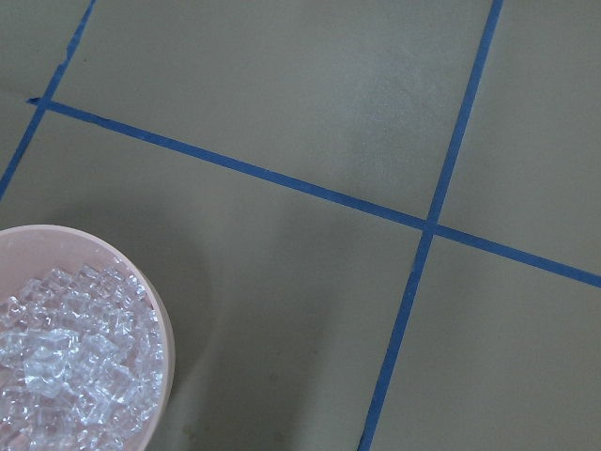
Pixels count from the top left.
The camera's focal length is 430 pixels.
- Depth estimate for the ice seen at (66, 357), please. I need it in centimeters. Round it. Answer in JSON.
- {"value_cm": 34}
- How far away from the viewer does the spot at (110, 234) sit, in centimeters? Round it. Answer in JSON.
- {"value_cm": 41}
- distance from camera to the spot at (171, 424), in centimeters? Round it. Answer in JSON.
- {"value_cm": 37}
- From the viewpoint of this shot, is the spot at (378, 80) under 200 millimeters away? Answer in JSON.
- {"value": false}
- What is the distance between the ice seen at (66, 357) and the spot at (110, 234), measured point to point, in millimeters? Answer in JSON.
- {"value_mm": 117}
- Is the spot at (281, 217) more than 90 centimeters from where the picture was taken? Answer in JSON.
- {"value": false}
